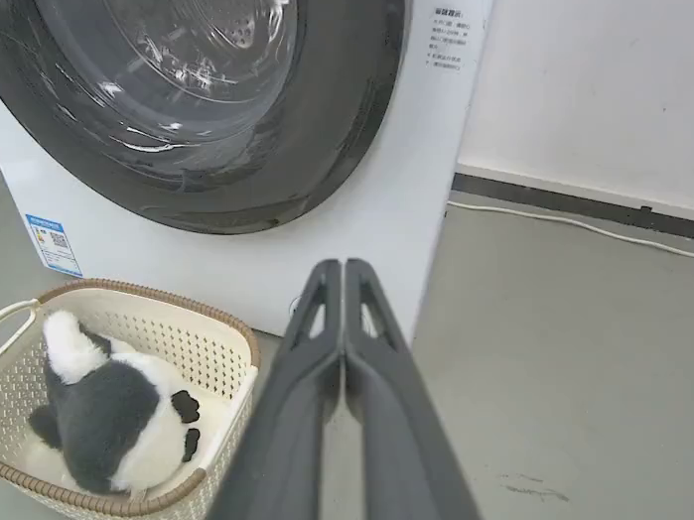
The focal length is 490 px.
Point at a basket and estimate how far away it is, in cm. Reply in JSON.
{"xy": [181, 330], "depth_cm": 61.6}
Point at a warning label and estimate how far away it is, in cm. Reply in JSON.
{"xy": [44, 228], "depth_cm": 73.4}
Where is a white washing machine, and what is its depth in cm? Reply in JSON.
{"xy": [216, 43], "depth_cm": 50.4}
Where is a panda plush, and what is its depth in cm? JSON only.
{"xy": [115, 417], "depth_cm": 50.8}
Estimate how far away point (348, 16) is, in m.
0.376
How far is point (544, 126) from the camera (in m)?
0.942
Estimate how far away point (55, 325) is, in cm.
56.2
